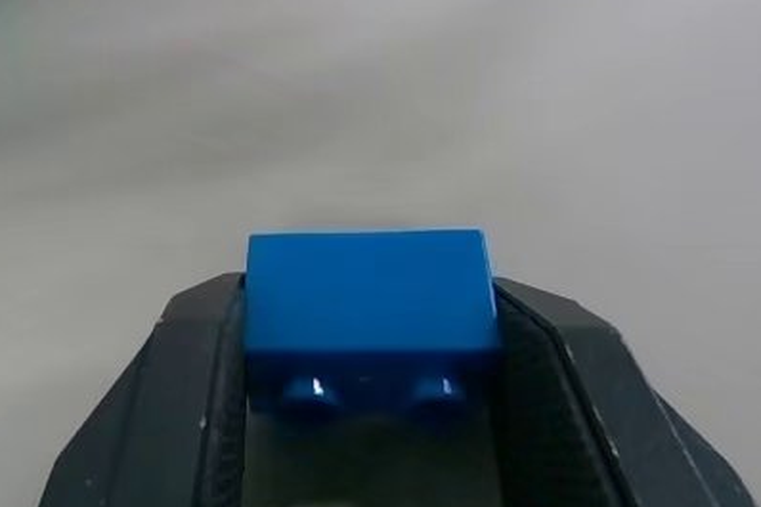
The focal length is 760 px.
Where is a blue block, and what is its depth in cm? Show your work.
Position in the image: (366, 324)
Endpoints: (371, 234), (371, 412)
Size in pixels = 412 - 234 = 178 px
Real size ~ 2.3 cm
Distance from the camera = focal length * real size / size in pixels = 760 * 2.3 / 178 = 9.8 cm
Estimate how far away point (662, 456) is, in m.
0.06
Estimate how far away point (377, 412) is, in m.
0.10
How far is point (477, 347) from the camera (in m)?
0.09
